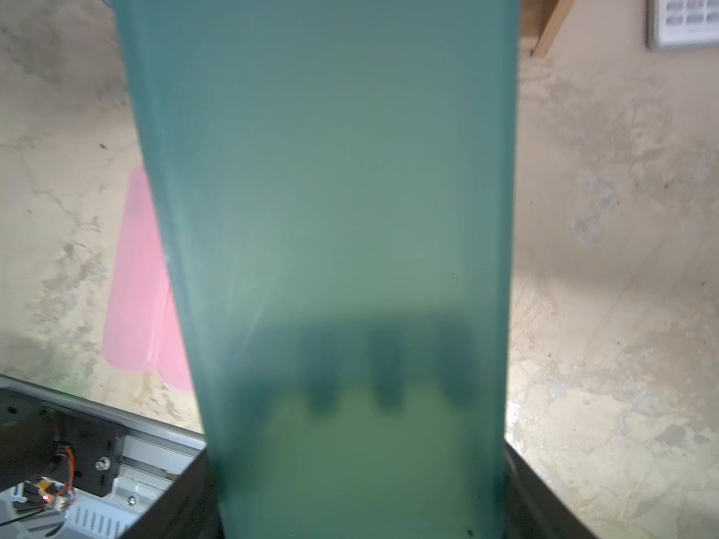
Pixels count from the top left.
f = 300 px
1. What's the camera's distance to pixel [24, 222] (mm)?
404
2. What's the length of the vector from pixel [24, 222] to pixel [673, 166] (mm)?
734
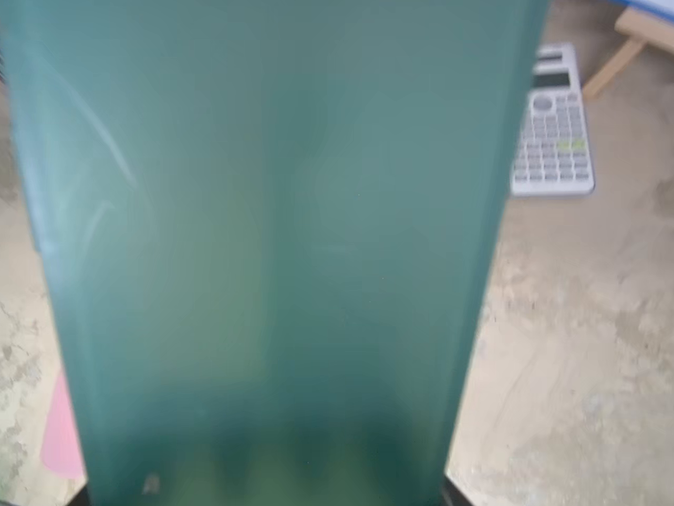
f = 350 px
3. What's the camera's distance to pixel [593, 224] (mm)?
431
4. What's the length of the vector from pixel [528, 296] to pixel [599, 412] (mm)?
113
